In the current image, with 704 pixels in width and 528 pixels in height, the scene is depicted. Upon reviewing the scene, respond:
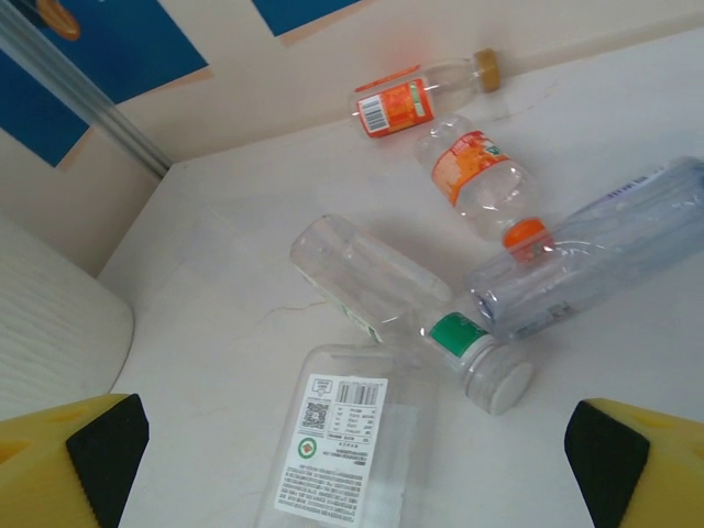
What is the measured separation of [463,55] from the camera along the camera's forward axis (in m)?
0.468

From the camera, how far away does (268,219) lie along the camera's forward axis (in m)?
0.532

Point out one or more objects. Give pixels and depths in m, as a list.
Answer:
- white-label bottle (347, 452): 0.255 m
- green-label bottle (396, 297): 0.304 m
- orange-label bottle (402, 101): 0.455 m
- blue bottle (594, 259): 0.270 m
- orange-cap bottle (479, 182): 0.334 m

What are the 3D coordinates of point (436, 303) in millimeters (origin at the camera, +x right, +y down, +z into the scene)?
(58, 26, 292)

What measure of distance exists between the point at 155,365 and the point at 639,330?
0.454 meters

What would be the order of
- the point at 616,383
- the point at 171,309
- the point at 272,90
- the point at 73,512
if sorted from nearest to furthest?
the point at 73,512 < the point at 616,383 < the point at 171,309 < the point at 272,90

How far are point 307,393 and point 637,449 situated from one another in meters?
0.236

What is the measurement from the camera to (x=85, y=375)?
468 mm

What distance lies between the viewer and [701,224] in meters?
0.250

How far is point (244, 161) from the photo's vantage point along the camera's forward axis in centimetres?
65.7

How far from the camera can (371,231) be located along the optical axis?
1.413 feet

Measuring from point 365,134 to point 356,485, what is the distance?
369 millimetres

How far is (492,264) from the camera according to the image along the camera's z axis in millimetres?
297

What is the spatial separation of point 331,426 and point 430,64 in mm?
382

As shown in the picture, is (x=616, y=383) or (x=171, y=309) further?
(x=171, y=309)

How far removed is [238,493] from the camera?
0.333m

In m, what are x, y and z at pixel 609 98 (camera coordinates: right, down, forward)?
(0.230, -0.146, 0.378)

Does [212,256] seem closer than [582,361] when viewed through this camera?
No
